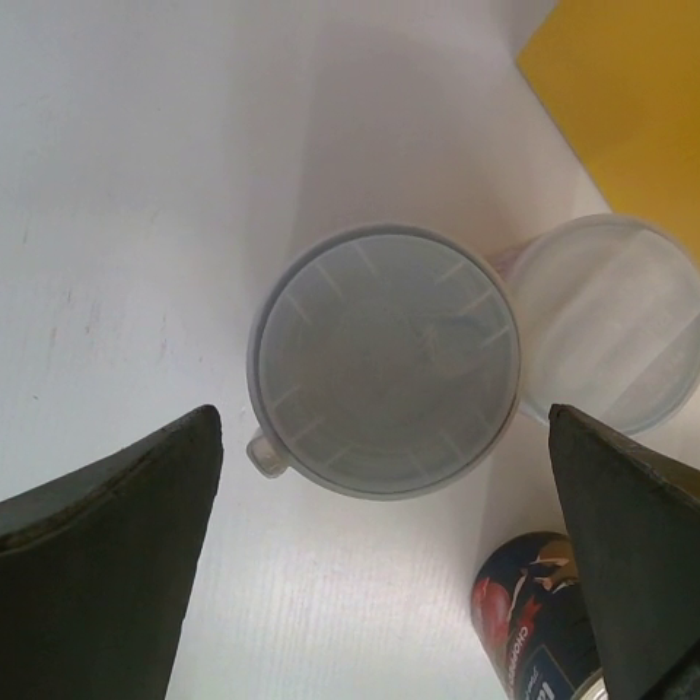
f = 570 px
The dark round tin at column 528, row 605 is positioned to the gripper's right.
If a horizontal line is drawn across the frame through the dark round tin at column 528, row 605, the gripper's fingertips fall above it.
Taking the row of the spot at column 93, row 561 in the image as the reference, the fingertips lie above it.
